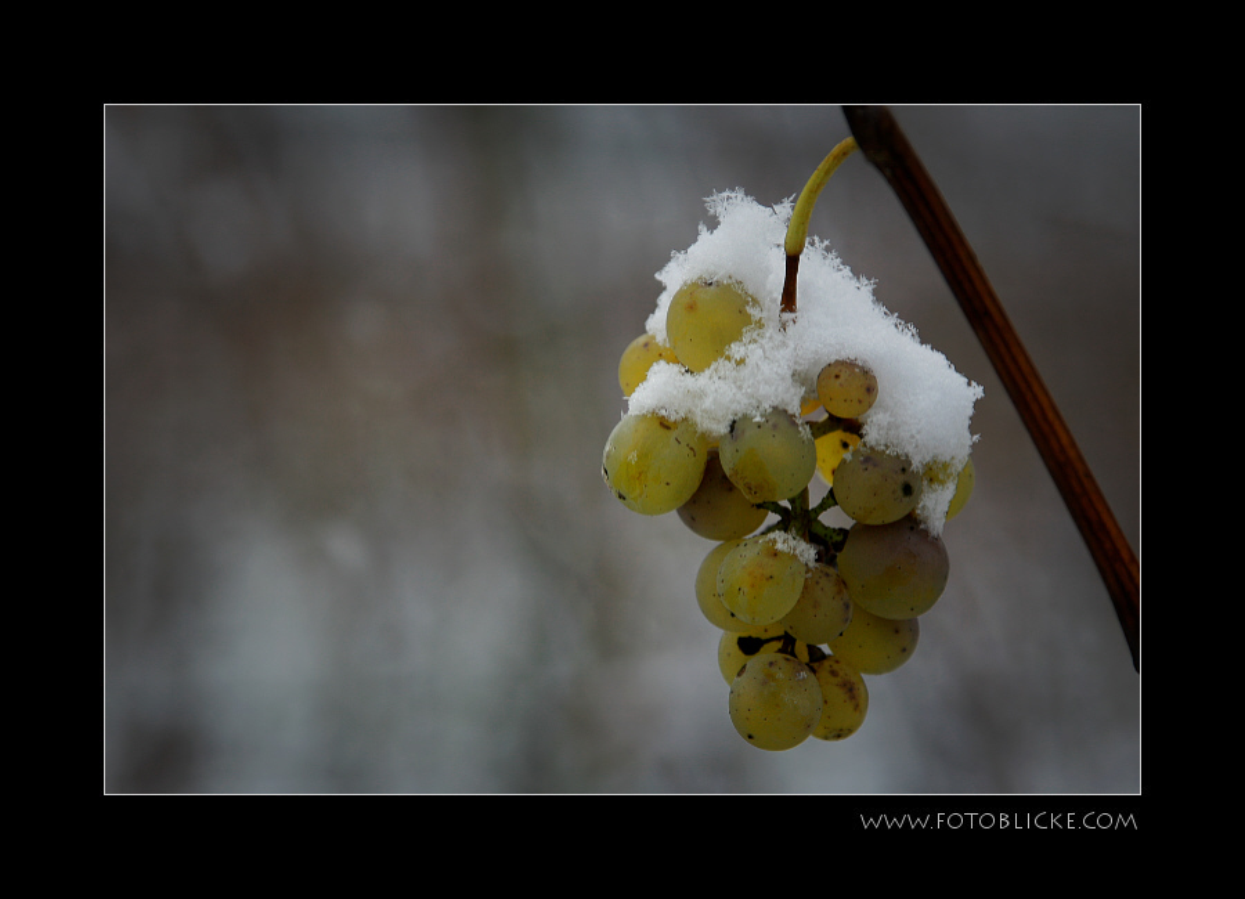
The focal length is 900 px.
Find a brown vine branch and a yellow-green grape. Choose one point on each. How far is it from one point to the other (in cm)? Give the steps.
Brown vine branch: at (1004, 360), depth ≈ 10.5 cm
Yellow-green grape: at (894, 567), depth ≈ 12.0 cm
Offset across the image ≈ 2.8 cm
Depth offset = 12.0 - 10.5 = 1.5 cm
Total distance = √(offset across the image² + depth offset²) = √(2.8² + 1.5²) = 3.2 cm
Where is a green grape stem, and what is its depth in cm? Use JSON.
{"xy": [807, 213], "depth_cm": 11.5}
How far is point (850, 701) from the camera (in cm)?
13.1
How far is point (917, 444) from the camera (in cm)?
11.9
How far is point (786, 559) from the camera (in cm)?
12.0
